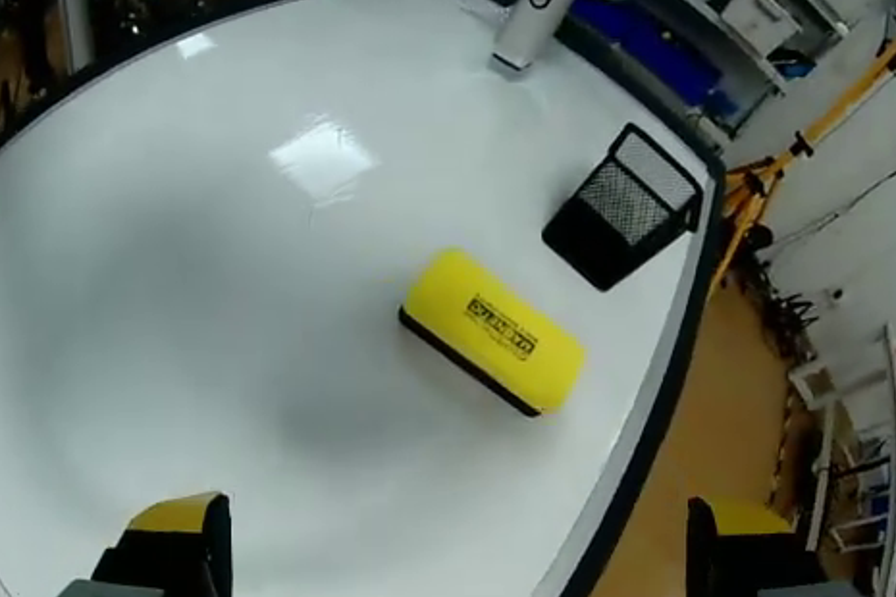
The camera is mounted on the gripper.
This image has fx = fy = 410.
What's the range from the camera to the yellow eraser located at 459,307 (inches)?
About 8.9 inches
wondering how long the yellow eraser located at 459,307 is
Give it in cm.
About 10.8 centimetres
